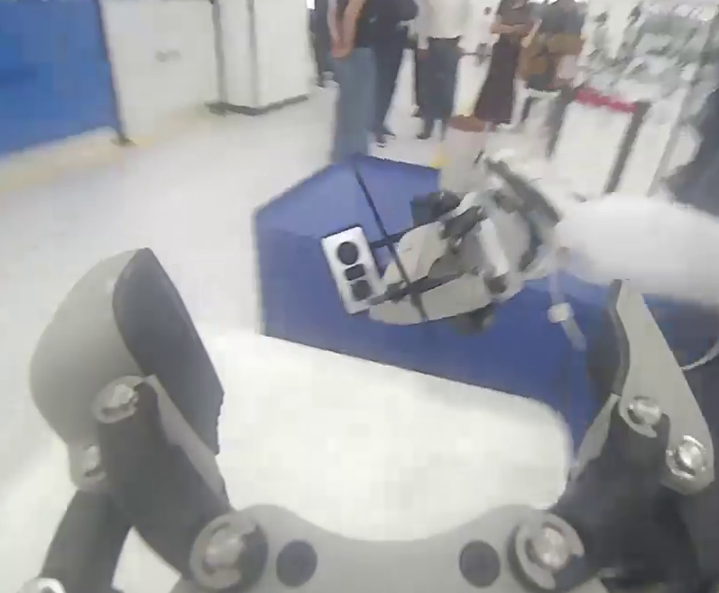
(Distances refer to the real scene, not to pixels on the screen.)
The estimated distance from the spot at pixel column 84, row 111 to the spot at pixel column 404, row 448 is three hundred sixty-eight centimetres.
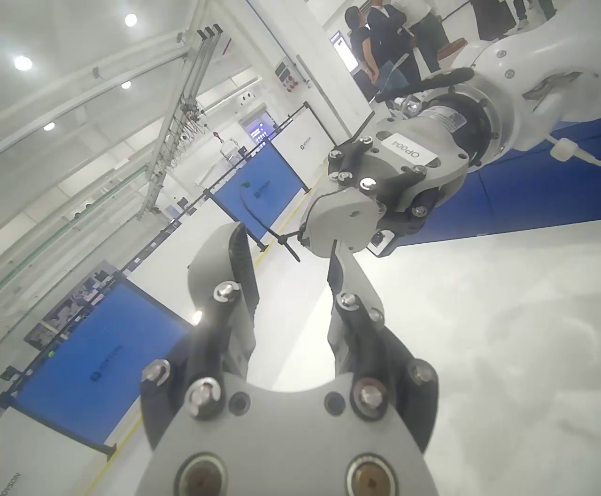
The estimated distance from the spot at pixel column 188, row 175 to the spot at pixel column 480, row 117 is five hundred eighty-two centimetres.
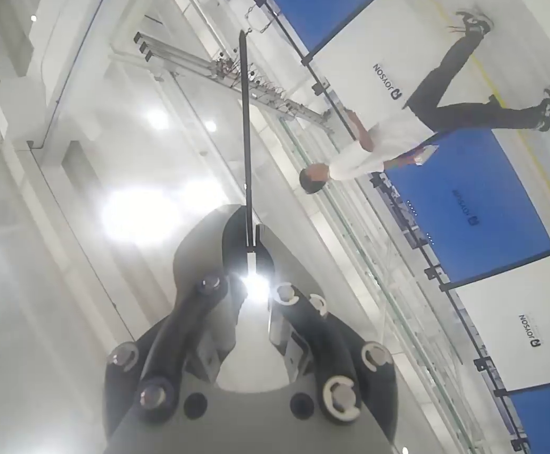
The estimated distance from the spot at pixel column 487, row 373 to the spot at pixel column 249, row 0 is seven hundred thirteen centimetres.
